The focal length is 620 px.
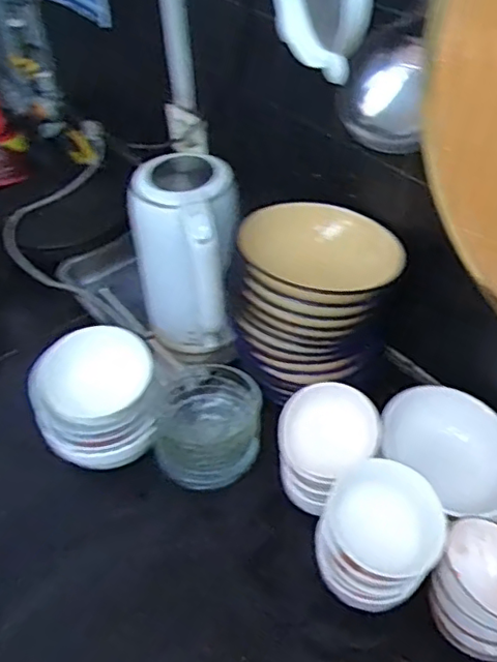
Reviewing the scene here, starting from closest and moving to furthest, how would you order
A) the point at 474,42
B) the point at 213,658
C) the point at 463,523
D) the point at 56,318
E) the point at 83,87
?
the point at 474,42, the point at 463,523, the point at 213,658, the point at 56,318, the point at 83,87

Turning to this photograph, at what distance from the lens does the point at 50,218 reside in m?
1.115

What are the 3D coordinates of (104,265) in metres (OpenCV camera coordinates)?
(-0.247, -0.114, 1.073)

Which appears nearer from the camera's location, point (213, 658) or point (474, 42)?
point (474, 42)

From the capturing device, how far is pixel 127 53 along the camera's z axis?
1.146m

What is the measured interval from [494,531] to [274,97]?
565 mm

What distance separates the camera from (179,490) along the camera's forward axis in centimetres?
81.3

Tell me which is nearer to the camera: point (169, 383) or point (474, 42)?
point (474, 42)

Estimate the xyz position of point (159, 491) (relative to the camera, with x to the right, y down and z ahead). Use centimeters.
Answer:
(-11.3, 20.6, 82.1)

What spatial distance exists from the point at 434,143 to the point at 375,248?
0.295 meters

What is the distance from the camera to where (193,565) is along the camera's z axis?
79.4cm

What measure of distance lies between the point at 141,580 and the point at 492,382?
504mm

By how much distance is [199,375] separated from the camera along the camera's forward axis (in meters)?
0.801

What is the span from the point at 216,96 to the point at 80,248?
0.362m

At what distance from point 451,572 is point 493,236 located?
0.348 metres

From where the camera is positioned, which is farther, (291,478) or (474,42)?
(291,478)

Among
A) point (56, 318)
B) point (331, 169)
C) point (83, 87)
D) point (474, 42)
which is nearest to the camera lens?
point (474, 42)

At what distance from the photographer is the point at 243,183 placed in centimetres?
91.3

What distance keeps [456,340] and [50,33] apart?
3.498 feet

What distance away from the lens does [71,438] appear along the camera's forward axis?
745mm

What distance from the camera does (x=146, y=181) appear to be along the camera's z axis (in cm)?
81.9

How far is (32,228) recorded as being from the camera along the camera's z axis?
109.6 cm

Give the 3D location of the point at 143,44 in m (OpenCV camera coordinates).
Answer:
(-0.196, -0.532, 1.134)
